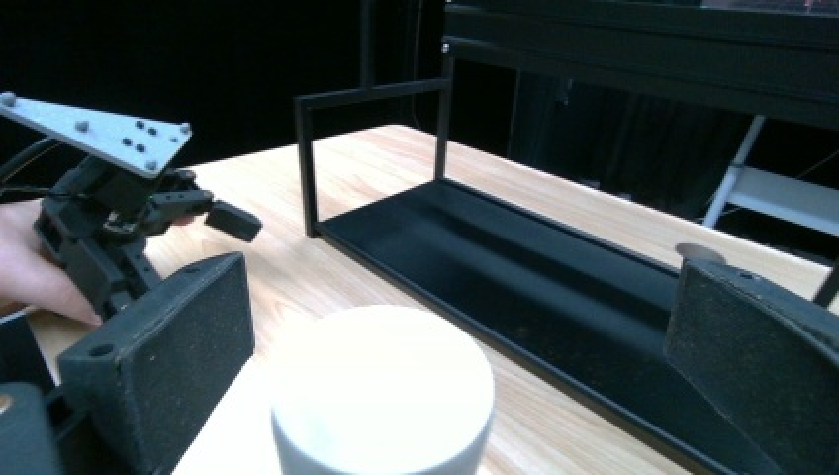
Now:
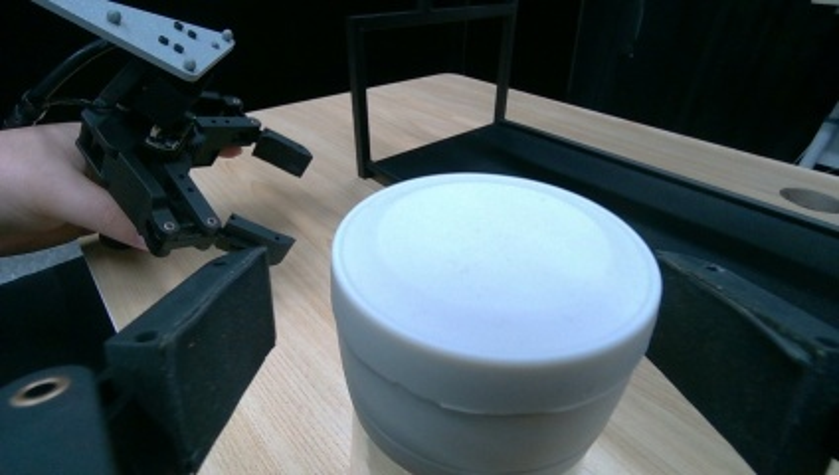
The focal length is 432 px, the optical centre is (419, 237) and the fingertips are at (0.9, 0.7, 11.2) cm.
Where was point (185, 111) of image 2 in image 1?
[143, 198]
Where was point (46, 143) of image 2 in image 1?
[3, 227]
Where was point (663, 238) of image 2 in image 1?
[573, 295]
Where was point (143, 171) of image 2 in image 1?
[101, 254]
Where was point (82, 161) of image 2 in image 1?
[37, 241]
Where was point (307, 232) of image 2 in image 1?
[258, 293]
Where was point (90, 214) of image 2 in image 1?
[46, 295]
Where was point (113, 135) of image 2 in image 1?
[73, 222]
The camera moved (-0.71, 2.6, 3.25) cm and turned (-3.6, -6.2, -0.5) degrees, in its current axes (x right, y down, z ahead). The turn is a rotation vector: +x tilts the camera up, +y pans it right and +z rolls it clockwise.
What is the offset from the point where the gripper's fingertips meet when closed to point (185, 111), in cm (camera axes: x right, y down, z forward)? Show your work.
Match in image 1: (143, 198)
Lens distortion: small
Corrected for the turn = (143, 198) rotated by (3.6, 6.2, 0.5) degrees = (203, 171)
Parallax in y = 171 − 111 = 60 px
Pixels from centre = 171 − 237 = -66 px
Depth = (focal length × move down − pixels from centre × move ahead) / parallax = (432 × 2.6 − (-66) × 3.25) / 60 = (1123.2 − (-214.5)) / 60 = 1337.7 / 60 = 22.3 cm
Right of the camera = (x − centre x) × depth / focal length = (185 − 419) × 22.3 / 432 = -12.1 cm
Down from the camera = (y − centre y) × depth / focal length = (111 − 237) × 22.3 / 432 = -6.5 cm
From the fingertips = (right, down, depth) − fingertips = (-12.1, -6.5, 22.3) − (0.9, 0.7, 11.2) = (-13.0, -7.2, 11.1) cm
Between the fingers? no
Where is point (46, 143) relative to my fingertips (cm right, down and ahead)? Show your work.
Match in image 1: (3, 227)
Lens distortion: small
Corrected for the turn = (3, 227) rotated by (3.6, 6.2, 0.5) degrees = (84, 199)
Parallax in y = 199 − 143 = 56 px
Pixels from centre = 199 − 237 = -38 px
Depth = (focal length × move down − pixels from centre × move ahead) / parallax = (432 × 2.6 − (-38) × 3.25) / 56 = (1123.2 − (-123.5)) / 56 = 1246.7 / 56 = 22.3 cm
Right of the camera ≈ -19.5 cm
Down from the camera ≈ -4.9 cm
From the fingertips = (right, down, depth) − fingertips = (-19.5, -4.9, 22.3) − (0.9, 0.7, 11.2) = (-20.4, -5.6, 11.1) cm
Between the fingers? no
